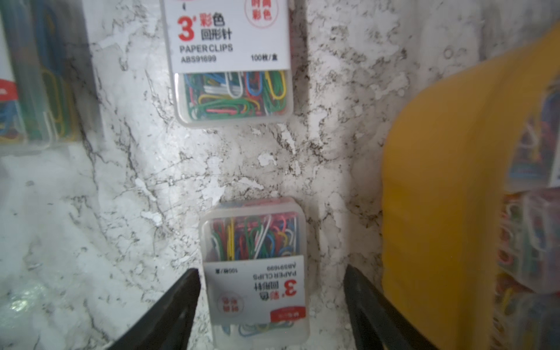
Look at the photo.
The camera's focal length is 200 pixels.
- Hey, is the case at [252, 236] within 4 centimetres of your fingertips right now? Yes or no?
- Yes
- What do the fingertips have to move, sideways, up/down and forward/back, to reach the box at [439, 182]?
- Right by 5.6 centimetres / up by 5.5 centimetres / back by 0.5 centimetres
